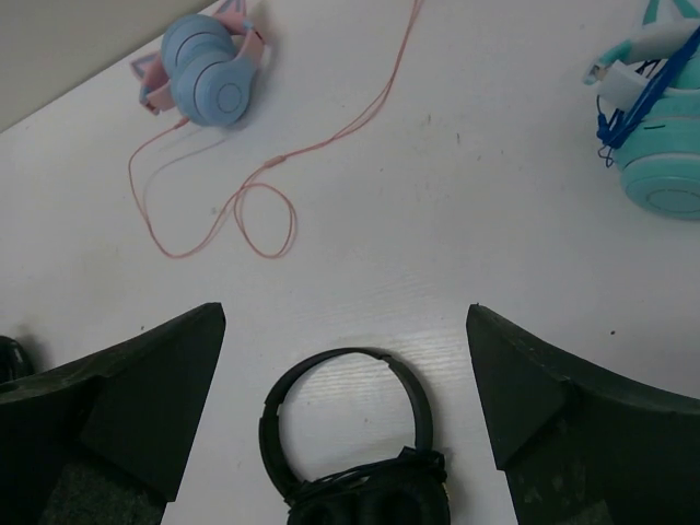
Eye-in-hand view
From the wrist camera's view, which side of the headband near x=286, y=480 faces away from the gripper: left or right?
Left.
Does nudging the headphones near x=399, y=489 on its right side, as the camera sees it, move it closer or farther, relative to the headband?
Closer.
